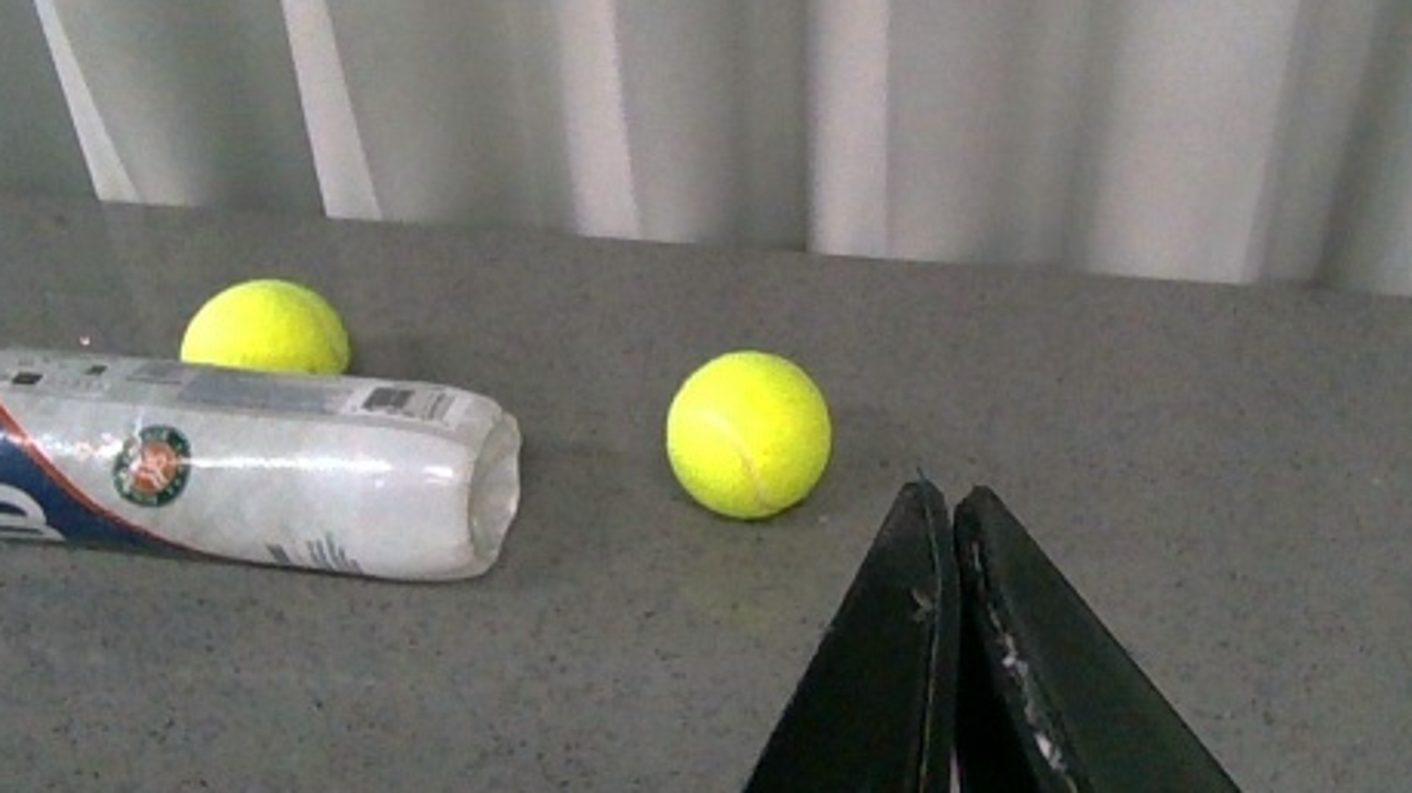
To pick up the yellow ball near (745, 416), how wide is it across (inches)? Use a full sentence.
The yellow ball near (745, 416) has a width of 2.6 in.
In this picture, how far from the camera is the yellow ball near (745, 416) (inches)? Use a full sentence.
The yellow ball near (745, 416) sits 19.4 in from the camera.
